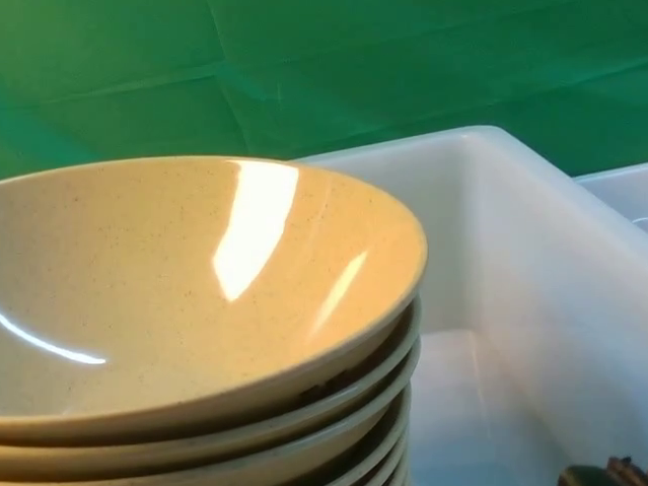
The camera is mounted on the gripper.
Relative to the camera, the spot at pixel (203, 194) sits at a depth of 41.9 centimeters.
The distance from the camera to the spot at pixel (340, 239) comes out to 37.3 centimeters.
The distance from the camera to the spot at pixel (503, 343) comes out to 61.2 centimeters.
